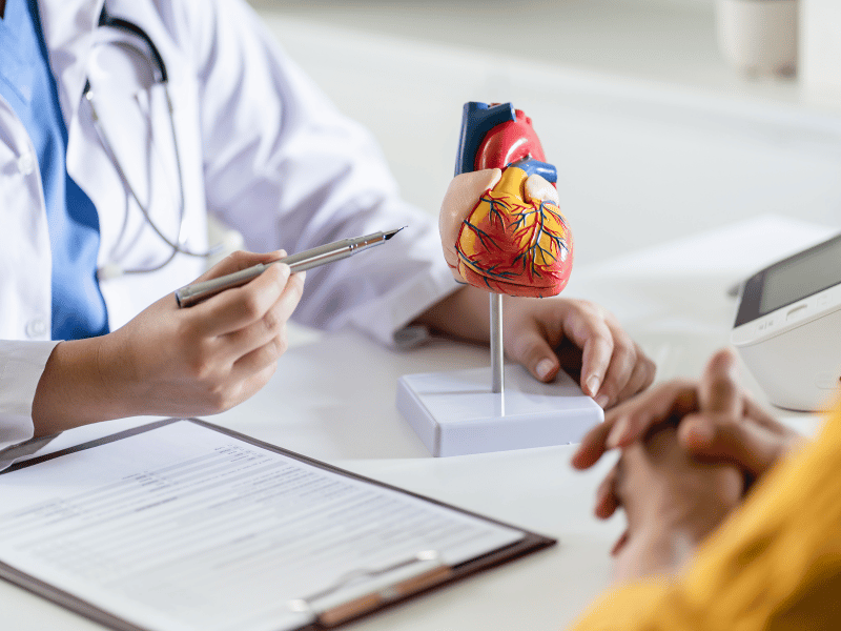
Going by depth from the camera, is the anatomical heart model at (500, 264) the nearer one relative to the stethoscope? Yes
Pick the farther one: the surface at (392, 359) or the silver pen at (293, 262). The surface at (392, 359)
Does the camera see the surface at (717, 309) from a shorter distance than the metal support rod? No
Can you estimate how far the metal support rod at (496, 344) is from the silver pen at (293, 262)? About 13.5 centimetres
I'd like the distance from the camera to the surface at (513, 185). About 77.6 centimetres
